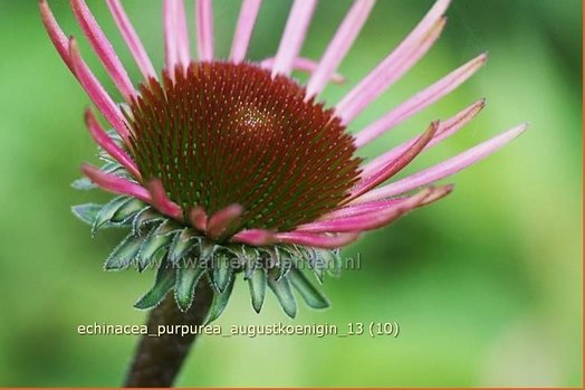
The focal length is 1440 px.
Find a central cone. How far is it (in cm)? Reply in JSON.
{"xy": [241, 144], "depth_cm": 17.1}
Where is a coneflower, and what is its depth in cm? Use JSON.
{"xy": [250, 146], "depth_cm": 17.2}
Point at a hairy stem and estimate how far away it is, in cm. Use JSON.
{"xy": [168, 346], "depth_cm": 17.2}
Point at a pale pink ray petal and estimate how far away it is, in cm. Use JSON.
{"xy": [446, 167], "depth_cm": 17.3}
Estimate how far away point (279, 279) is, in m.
0.168
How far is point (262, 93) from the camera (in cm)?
18.0
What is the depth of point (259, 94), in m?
0.179
